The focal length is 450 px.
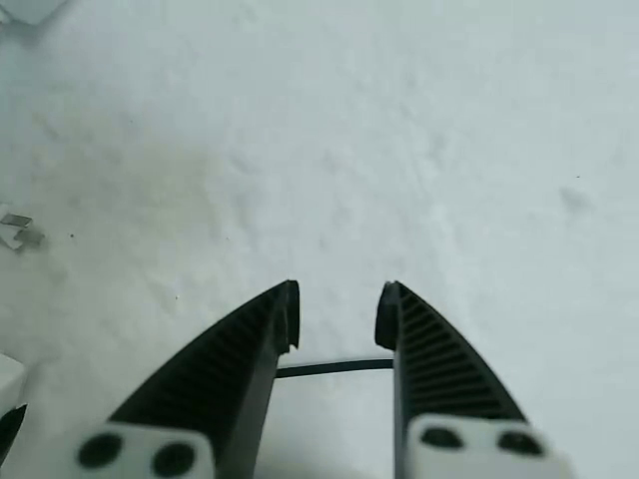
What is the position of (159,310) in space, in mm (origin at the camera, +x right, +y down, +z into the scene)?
(-88, 44, 258)

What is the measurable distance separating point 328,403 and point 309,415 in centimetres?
1.4

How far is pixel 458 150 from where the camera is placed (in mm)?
220

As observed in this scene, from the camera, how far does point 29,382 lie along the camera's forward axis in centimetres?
28.3

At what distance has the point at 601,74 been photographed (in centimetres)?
20.4

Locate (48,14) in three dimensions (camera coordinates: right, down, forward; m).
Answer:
(-0.131, -0.108, 0.223)

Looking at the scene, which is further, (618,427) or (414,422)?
(618,427)

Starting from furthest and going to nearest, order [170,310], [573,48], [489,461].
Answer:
[170,310] → [573,48] → [489,461]

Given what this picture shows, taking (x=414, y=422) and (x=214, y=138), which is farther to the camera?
(x=214, y=138)

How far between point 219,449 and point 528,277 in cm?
20.0

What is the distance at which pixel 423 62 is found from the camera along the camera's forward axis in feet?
0.694

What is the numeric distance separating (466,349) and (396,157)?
13.7 cm

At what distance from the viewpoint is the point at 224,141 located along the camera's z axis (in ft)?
0.755

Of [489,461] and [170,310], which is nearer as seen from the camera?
[489,461]

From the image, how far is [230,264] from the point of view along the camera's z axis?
0.247 metres

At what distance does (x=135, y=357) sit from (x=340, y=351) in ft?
0.399

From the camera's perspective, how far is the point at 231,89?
224 mm

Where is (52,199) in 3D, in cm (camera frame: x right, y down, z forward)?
(-14.1, -1.8, 24.5)

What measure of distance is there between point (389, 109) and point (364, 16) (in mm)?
43

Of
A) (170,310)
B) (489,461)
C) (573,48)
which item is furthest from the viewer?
(170,310)

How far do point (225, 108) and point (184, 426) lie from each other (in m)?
0.176

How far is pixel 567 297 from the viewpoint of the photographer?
0.231 meters

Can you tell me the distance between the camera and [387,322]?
4.74 inches
